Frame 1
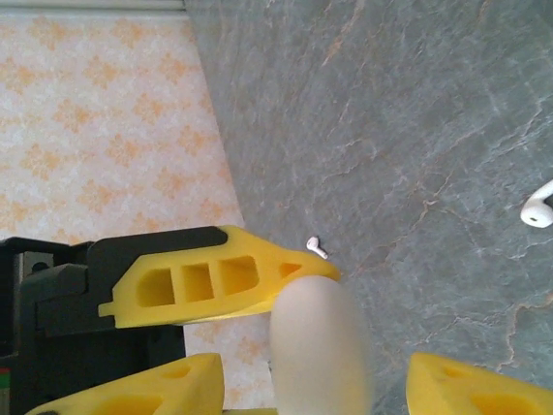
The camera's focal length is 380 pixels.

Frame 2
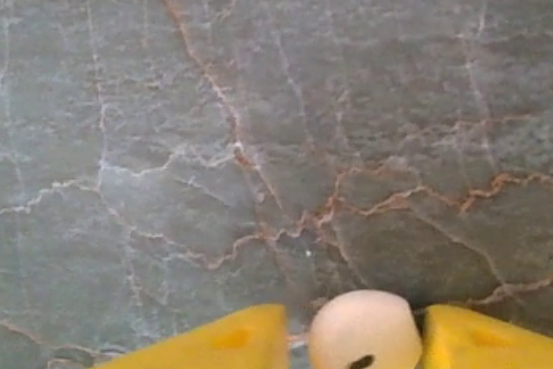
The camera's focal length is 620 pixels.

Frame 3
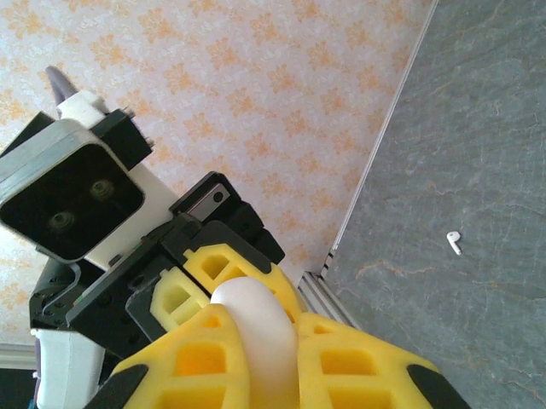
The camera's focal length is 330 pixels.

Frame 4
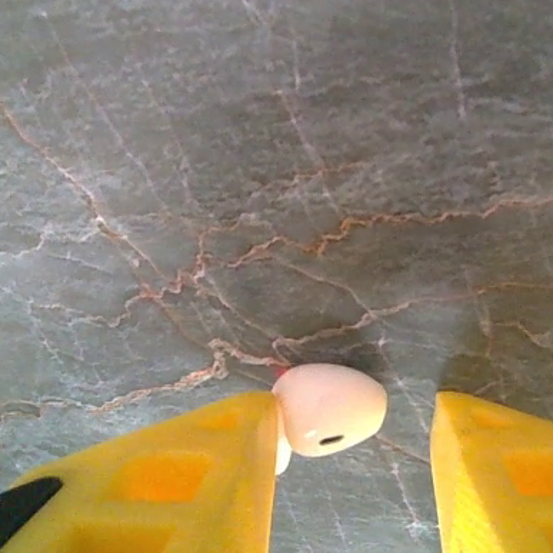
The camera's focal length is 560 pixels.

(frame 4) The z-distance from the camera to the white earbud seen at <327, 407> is 9 centimeters.
